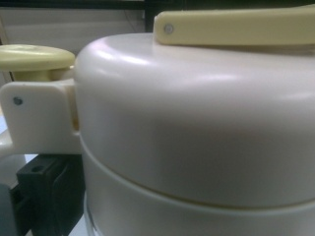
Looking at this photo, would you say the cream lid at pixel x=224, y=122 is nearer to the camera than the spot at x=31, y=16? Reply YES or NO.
YES
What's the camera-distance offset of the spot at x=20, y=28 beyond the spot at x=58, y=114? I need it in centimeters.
113.5 centimetres
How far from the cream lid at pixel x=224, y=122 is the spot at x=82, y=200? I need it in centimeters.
6.2 centimetres
